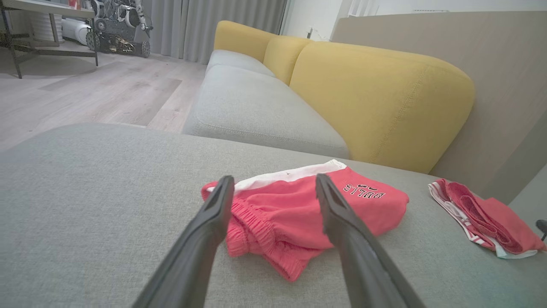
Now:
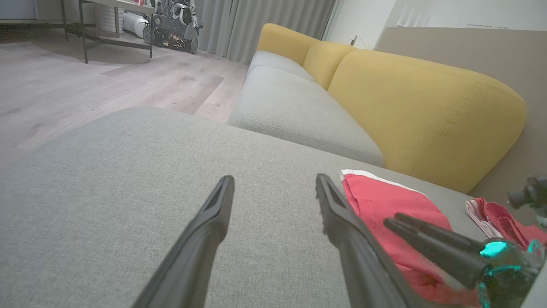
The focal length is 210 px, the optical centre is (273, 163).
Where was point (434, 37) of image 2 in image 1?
[384, 25]
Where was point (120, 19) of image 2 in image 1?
[58, 27]
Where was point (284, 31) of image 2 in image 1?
[240, 28]
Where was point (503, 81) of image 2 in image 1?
[450, 61]
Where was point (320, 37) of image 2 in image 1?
[278, 32]
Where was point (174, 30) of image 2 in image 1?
[122, 33]
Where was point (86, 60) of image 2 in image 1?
[20, 75]
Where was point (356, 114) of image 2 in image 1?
[318, 106]
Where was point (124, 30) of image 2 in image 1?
[64, 38]
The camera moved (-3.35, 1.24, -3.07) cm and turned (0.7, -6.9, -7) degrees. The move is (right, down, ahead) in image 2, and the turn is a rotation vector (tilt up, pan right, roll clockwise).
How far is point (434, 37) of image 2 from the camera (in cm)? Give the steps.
Same point in image 1: (384, 25)
Lens distortion: too large to triangulate
Depth by eye: about 111.8 cm
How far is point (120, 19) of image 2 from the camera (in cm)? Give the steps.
Same point in image 1: (58, 27)
Lens distortion: too large to triangulate
Depth by eye: about 252.3 cm
